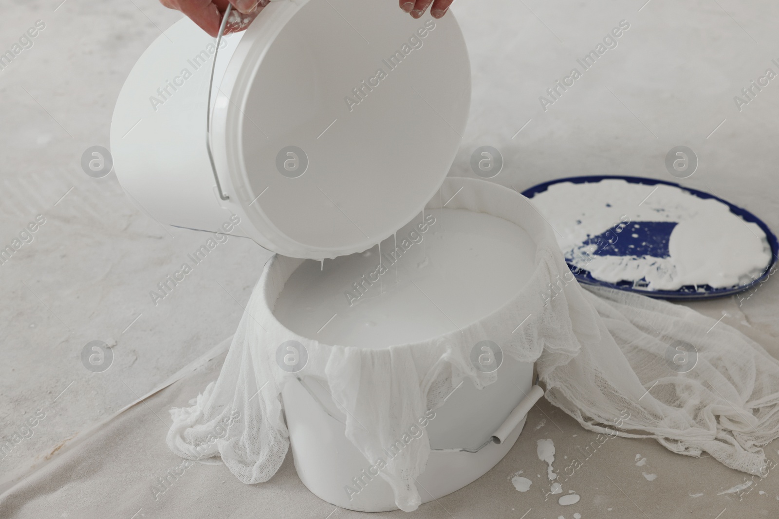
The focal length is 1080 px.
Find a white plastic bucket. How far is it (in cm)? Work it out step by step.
Position in the image: (413, 319)
Edge pixels: (343, 506), (483, 181)
Size in the image = sqrt((483 - 343)^2 + (506 - 181)^2) = 354 px
Actual size ≈ 33.0 cm
Distance = focal length * actual size / size in the image = 1080 * 33.0 / 354 = 100.7 cm
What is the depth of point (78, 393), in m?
1.182
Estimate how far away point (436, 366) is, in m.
0.894
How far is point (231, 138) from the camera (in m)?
0.851
